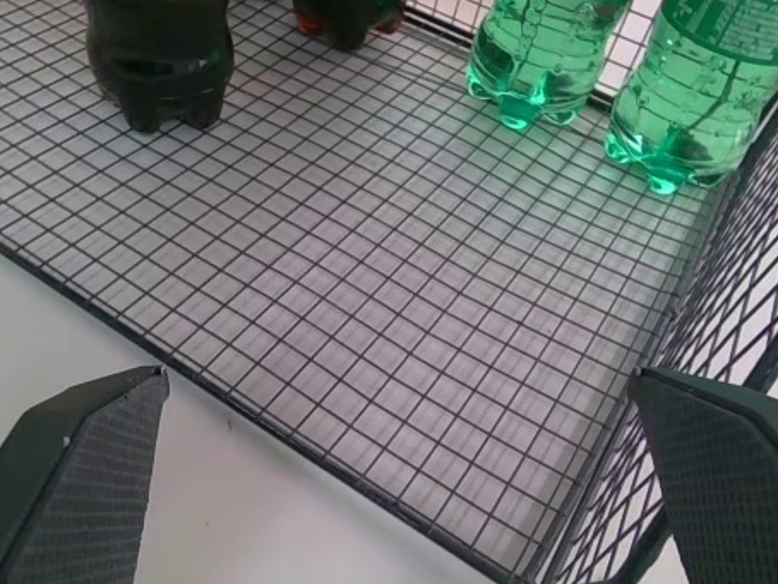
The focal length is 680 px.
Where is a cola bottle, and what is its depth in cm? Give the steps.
Pixel: (161, 7)
Edge pixels: (87, 28), (226, 26)
Size in pixels = sqrt((226 - 87)^2 + (28 - 26)^2) = 139 px
Actual size: about 5.5 cm
Distance = focal length * actual size / size in pixels = 680 * 5.5 / 139 = 26.9 cm
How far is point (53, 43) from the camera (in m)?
0.337
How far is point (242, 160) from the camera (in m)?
0.302
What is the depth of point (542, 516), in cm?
21.3
